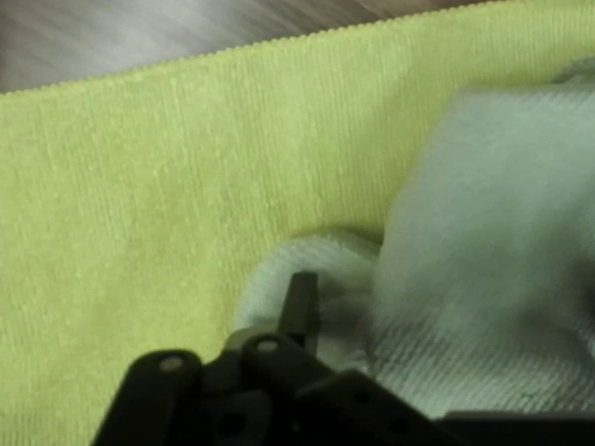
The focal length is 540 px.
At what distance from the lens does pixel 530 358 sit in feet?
0.46

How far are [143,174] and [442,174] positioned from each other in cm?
9.4

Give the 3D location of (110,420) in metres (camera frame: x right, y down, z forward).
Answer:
(-0.031, 0.034, 0.096)

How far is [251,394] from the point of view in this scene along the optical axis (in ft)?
0.37

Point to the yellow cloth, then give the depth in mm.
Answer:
[182, 193], 179 mm

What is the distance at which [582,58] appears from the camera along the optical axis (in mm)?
159

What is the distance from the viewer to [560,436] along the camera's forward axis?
3.41 inches

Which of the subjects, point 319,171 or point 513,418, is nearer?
point 513,418

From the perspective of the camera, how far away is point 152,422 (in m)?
0.09

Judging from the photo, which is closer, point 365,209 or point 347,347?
point 347,347

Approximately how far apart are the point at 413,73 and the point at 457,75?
0.01 meters

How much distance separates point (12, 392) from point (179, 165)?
0.302ft

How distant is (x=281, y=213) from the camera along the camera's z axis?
179 mm

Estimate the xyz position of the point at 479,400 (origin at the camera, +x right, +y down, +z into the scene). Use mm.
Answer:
(48, 48, 140)

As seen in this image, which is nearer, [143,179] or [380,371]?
[380,371]

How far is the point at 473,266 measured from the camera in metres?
0.15

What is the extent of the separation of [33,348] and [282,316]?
101 mm

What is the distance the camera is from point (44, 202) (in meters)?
0.18

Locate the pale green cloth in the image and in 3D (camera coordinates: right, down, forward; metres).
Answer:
(551,172), at (0.072, -0.014, 0.146)
